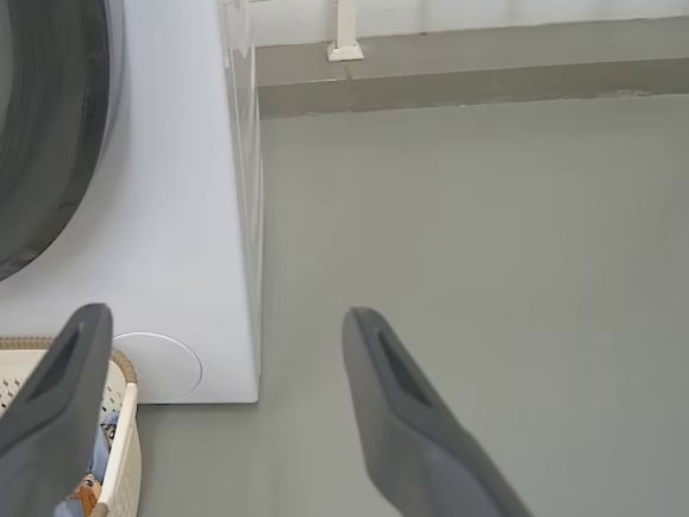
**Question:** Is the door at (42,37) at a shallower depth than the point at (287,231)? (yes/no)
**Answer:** Yes.

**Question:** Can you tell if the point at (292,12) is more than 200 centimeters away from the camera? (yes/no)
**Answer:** No.

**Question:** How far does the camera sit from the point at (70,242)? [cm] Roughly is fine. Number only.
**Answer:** 46

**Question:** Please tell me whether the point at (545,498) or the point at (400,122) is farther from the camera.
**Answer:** point at (400,122)

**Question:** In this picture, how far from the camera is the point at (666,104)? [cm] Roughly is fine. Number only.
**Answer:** 116

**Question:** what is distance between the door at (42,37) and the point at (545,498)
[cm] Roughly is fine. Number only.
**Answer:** 54

